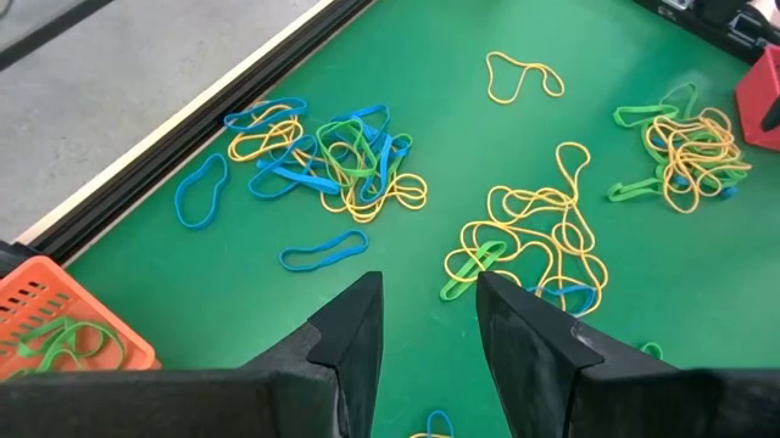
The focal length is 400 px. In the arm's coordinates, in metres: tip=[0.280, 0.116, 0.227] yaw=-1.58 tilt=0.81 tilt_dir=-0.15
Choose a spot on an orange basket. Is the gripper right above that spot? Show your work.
Orange basket: pixel (42, 293)
Where the gripper would land: (366, 370)
Offset right in the image ~ -0.232 m
Offset up in the image ~ 0.044 m
Image right, in the arm's axes = (cos(yaw), sin(yaw)) = (cos(-1.58), sin(-1.58)) = (-0.009, -1.000)
Image up, in the arm's axes = (-sin(yaw), cos(yaw)) = (1.000, -0.009)
Move = offset right * image right + offset up * image up = -0.232 * (-0.009, -1.000) + 0.044 * (1.000, -0.009) = (0.046, 0.232) m
Goal = tip + move = (0.280, 0.116) + (0.046, 0.232) = (0.326, 0.348) m
Distance to move = sqrt(0.046**2 + 0.232**2) = 0.237 m
Lined up (within 0.02 m)? 0.237 >= 0.02, so no
